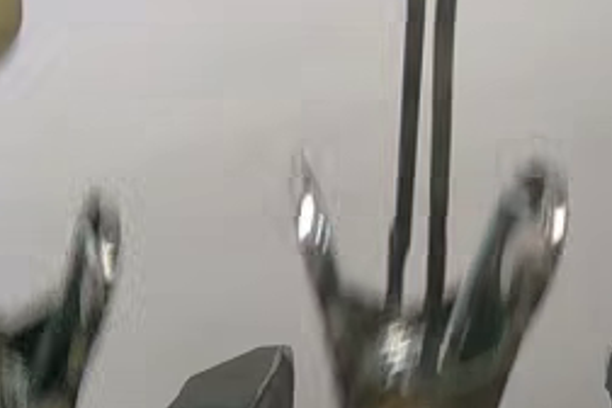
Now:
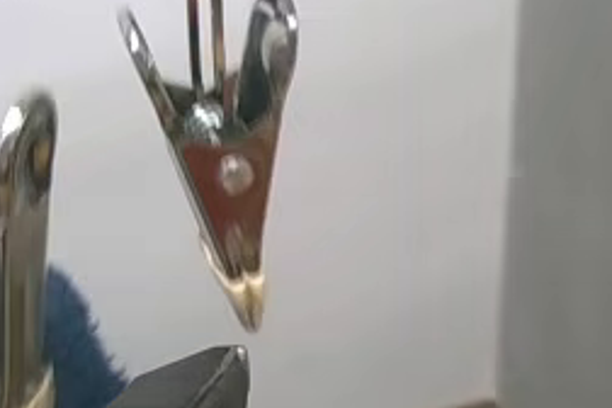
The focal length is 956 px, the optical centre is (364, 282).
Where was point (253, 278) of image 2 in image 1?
moved
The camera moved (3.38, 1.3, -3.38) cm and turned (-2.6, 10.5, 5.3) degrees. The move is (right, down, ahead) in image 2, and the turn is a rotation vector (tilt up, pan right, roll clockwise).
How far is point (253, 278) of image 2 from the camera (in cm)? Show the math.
In image 1: it moved, so can't triangulate
Depth by eye ~ 15.8 cm
